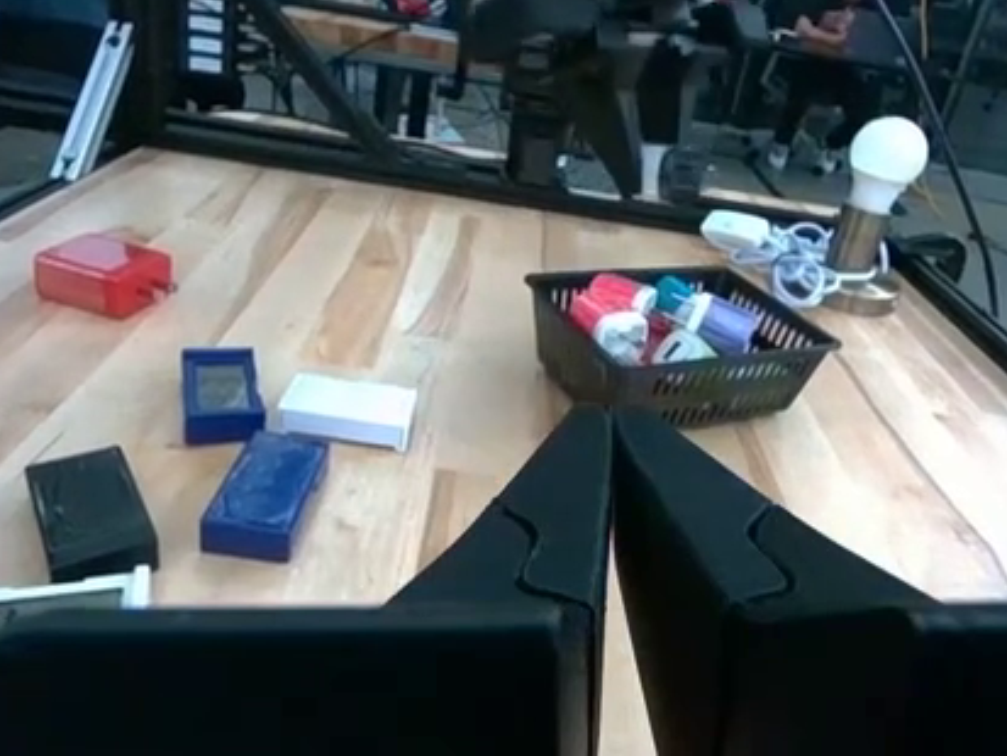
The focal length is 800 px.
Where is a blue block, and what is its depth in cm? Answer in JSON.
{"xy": [252, 513], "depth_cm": 30.5}
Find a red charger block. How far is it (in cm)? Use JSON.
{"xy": [101, 271], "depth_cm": 43.8}
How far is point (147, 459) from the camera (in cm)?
34.6
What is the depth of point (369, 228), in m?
0.645
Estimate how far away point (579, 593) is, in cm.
6.0
